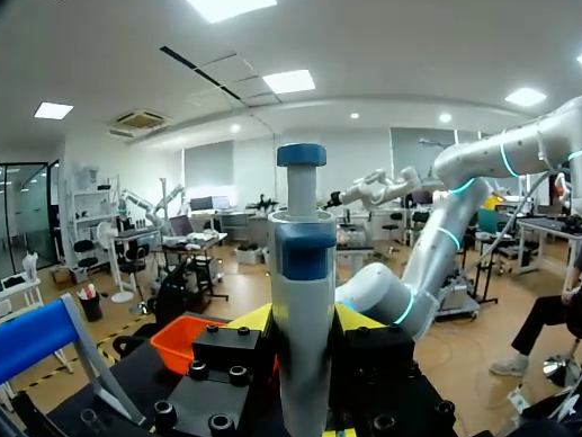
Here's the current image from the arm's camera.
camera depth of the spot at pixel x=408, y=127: 4.49 metres
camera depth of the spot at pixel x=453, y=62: 1.80 metres
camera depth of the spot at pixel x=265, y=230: 4.08 metres
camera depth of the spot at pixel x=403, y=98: 3.03 metres
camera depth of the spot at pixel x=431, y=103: 2.94 metres
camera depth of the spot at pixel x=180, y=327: 0.55 metres
